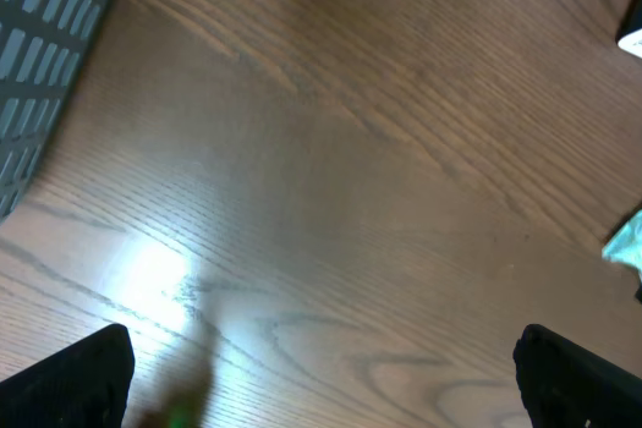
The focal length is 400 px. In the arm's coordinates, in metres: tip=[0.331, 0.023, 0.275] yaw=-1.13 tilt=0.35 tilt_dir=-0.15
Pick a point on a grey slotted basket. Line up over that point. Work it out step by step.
Grey slotted basket: at (9, 34)
Going straight down, the gripper lands at: (259, 193)
Error right in the picture ~ -0.126 m
Error up in the picture ~ 0.099 m
Picture right, in the arm's axes = (cos(yaw), sin(yaw)) = (cos(-1.13), sin(-1.13)) = (0.427, -0.904)
Picture up, in the arm's axes = (-sin(yaw), cos(yaw)) = (0.904, 0.427)
Move = error right * picture right + error up * picture up = -0.126 * (0.427, -0.904) + 0.099 * (0.904, 0.427) = (0.036, 0.156) m
Goal = tip + move = (0.331, 0.023) + (0.036, 0.156) = (0.367, 0.179) m
Distance to move = sqrt(0.036**2 + 0.156**2) = 0.160 m
Lined up already (within 0.02 m)? 0.160 >= 0.02, so no
